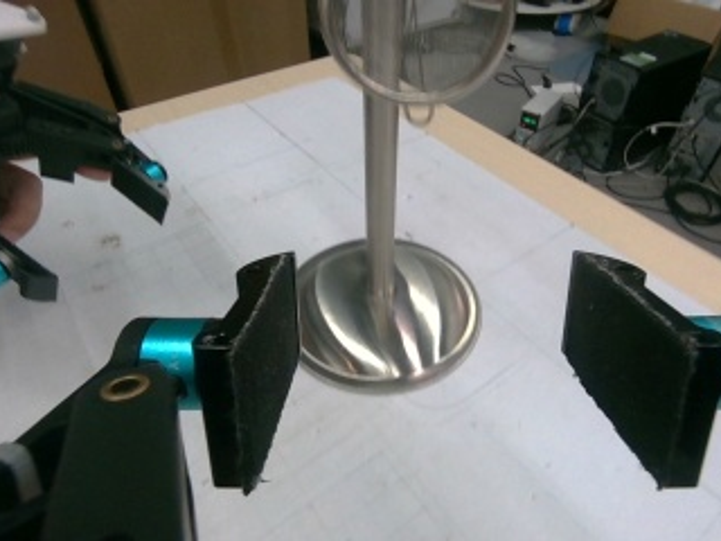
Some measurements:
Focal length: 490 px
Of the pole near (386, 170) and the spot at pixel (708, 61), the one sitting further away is the spot at pixel (708, 61).
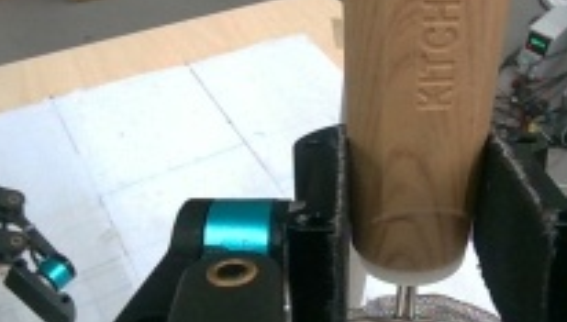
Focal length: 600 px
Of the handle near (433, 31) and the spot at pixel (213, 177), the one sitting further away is the spot at pixel (213, 177).
